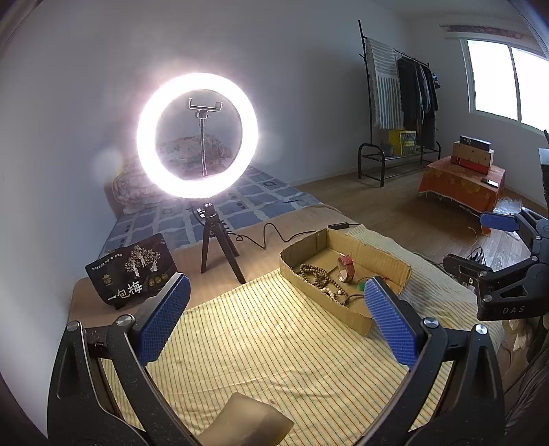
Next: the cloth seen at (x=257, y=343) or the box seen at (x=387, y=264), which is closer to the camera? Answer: the cloth
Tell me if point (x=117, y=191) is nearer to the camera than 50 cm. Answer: no
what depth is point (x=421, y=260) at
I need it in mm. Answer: 468 mm
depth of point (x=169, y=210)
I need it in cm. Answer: 102.1 cm
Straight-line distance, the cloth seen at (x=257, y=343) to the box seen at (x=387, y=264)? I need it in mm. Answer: 322 mm
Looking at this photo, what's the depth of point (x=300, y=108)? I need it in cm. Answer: 177.9 cm
